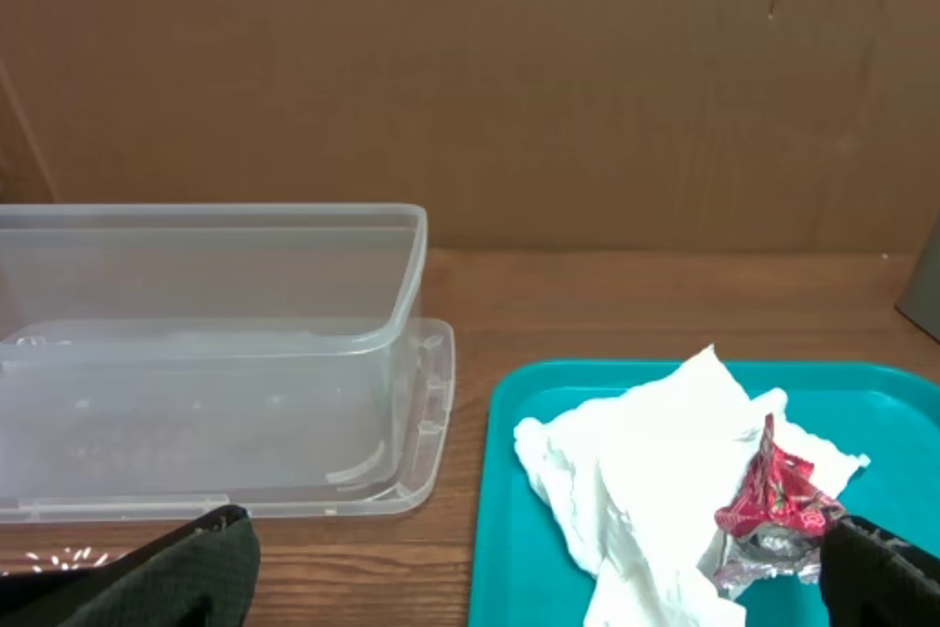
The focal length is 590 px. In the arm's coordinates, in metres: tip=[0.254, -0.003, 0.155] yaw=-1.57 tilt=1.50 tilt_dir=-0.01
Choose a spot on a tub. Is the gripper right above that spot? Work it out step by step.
Tub: pixel (195, 228)
Going straight down, the gripper lands: below the image
Error right in the image ≈ -0.227 m
Error up in the image ≈ 0.304 m
Image right, in the arm's axes = (cos(yaw), sin(yaw)) = (cos(-1.57), sin(-1.57)) = (0.001, -1.000)
Image up, in the arm's axes = (-sin(yaw), cos(yaw)) = (1.000, 0.001)
Move = error right * image right + error up * image up = -0.227 * (0.001, -1.000) + 0.304 * (1.000, 0.001) = (0.304, 0.227) m
New position = tip + move = (0.254, -0.003) + (0.304, 0.227) = (0.558, 0.224) m
Distance to move = sqrt(0.304^2 + 0.227^2) = 0.379 m
Lined up (within 0.02 m)? 0.379 >= 0.02, so no
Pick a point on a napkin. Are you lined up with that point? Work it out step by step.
Napkin: pixel (633, 474)
Going straight down, the gripper lands: below the image
Error right in the image ≈ 0.052 m
Error up in the image ≈ 0.160 m
Image right, in the arm's axes = (cos(yaw), sin(yaw)) = (cos(-1.57), sin(-1.57)) = (0.001, -1.000)
Image up, in the arm's axes = (-sin(yaw), cos(yaw)) = (1.000, 0.001)
Move = error right * image right + error up * image up = 0.052 * (0.001, -1.000) + 0.160 * (1.000, 0.001) = (0.160, -0.052) m
New position = tip + move = (0.254, -0.003) + (0.160, -0.052) = (0.414, -0.055) m
Distance to move = sqrt(0.160^2 + (-0.052)^2) = 0.168 m
Lined up (within 0.02 m)? 0.168 >= 0.02, so no
